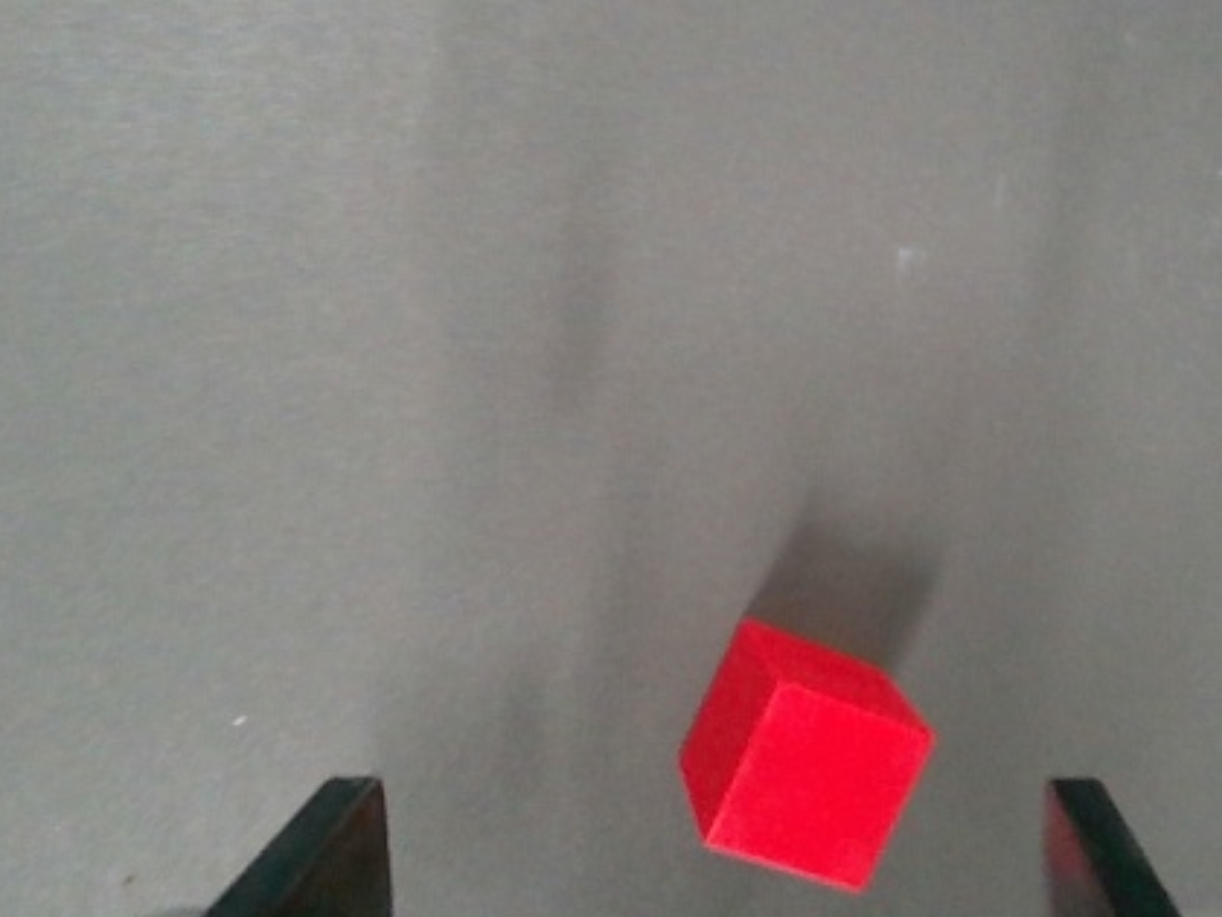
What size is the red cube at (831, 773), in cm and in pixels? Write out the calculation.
True span: about 4.7 cm
Edges: (698, 716), (904, 804)
Apparent span = sqrt((904 - 698)^2 + (804 - 716)^2) = 224 px
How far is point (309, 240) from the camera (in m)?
0.210
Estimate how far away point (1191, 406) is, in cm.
25.4
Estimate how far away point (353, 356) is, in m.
0.215
